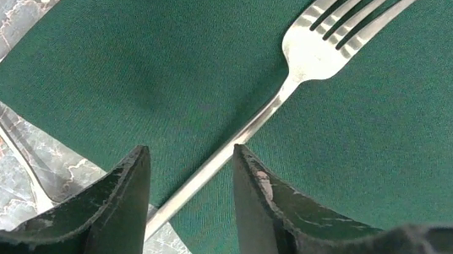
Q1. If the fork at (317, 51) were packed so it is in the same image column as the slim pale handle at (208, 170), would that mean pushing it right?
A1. no

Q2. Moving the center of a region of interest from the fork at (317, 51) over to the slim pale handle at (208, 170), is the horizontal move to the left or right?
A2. left

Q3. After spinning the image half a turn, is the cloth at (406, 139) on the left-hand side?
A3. yes

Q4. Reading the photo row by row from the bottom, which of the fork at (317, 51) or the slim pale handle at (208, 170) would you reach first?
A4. the slim pale handle

